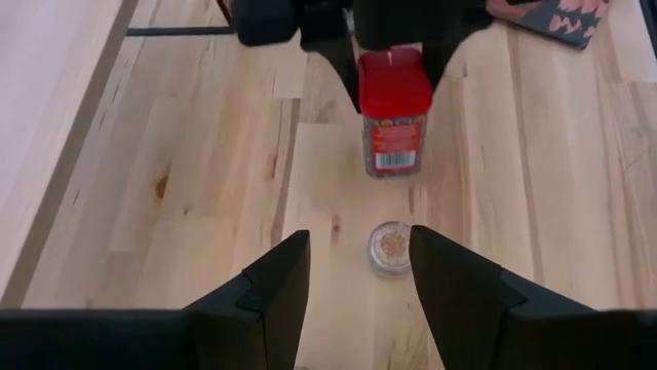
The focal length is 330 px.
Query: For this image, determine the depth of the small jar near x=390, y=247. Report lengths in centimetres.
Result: 24.0 cm
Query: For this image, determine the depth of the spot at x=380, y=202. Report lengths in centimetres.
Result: 31.5 cm
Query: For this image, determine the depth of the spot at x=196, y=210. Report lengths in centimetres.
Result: 33.3 cm
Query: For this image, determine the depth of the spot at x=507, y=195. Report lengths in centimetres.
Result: 30.5 cm
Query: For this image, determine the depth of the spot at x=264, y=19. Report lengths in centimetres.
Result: 18.8 cm
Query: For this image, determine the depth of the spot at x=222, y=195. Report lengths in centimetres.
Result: 33.5 cm
